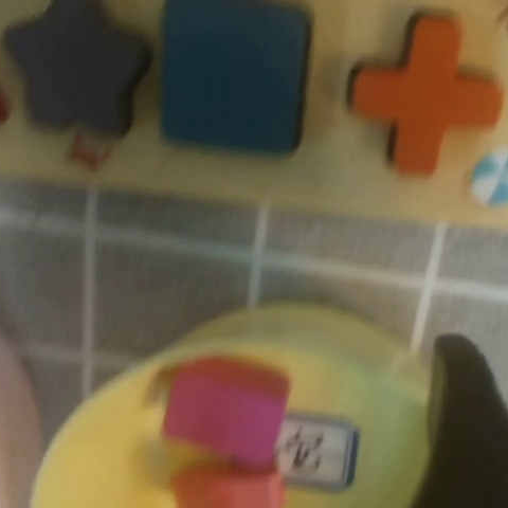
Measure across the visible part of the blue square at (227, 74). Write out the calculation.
Physical span ≈ 3.5 cm
Edges: (161, 69), (306, 80)
Span in the image = √((306 - 161)² + (80 - 69)²) = 145 px
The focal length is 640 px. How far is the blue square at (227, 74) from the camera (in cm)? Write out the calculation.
Distance = focal length × physical span / span in the image = 640 × 3.5 / 145 = 15.4 cm
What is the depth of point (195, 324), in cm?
19.0
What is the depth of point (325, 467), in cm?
19.8
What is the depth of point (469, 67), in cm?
15.4
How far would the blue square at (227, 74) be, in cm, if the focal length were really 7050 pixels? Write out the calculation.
Distance = focal length × physical span / span in the image = 7050 × 3.5 / 145 = 170.2 cm
